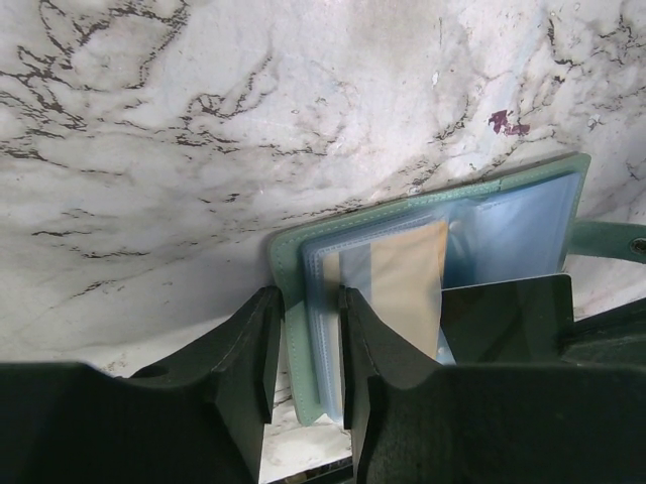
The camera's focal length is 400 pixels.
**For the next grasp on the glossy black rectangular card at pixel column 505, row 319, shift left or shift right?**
right

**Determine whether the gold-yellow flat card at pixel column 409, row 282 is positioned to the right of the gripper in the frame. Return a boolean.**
true

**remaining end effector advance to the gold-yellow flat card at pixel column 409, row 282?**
around 1.2cm

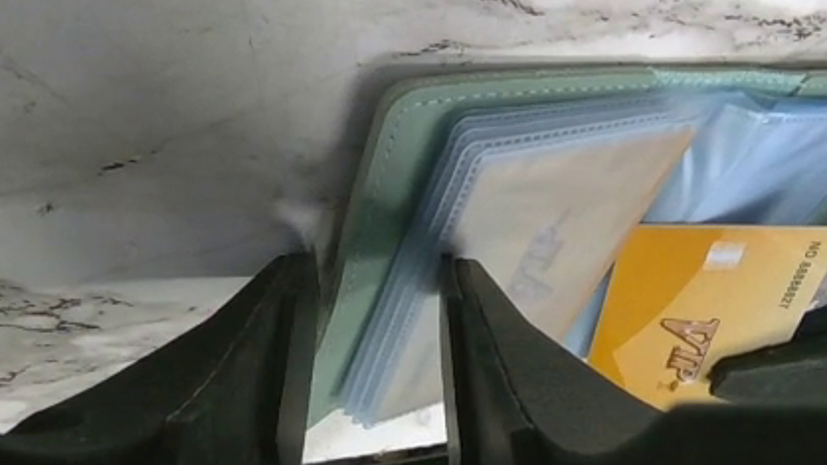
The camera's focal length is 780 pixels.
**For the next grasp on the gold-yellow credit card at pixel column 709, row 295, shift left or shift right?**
right

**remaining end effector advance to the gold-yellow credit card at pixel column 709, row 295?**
around 2.4cm

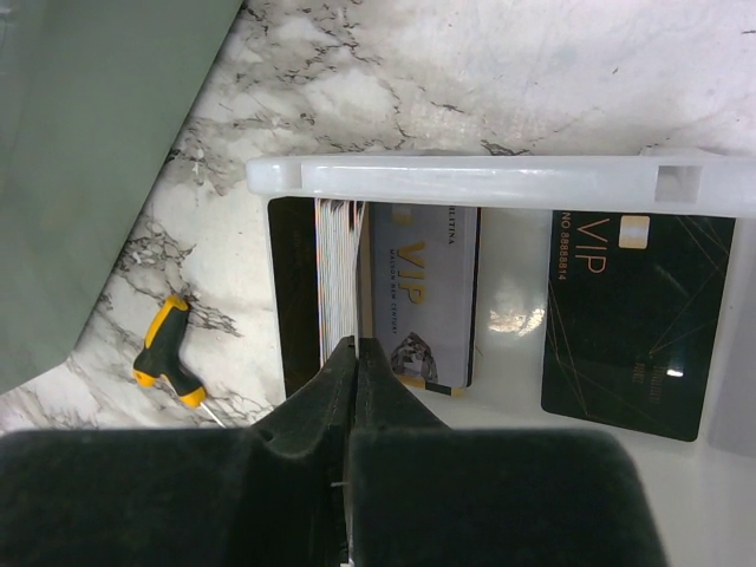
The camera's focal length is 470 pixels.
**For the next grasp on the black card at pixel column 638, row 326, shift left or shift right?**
right

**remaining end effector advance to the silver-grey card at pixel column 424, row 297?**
around 4.4cm

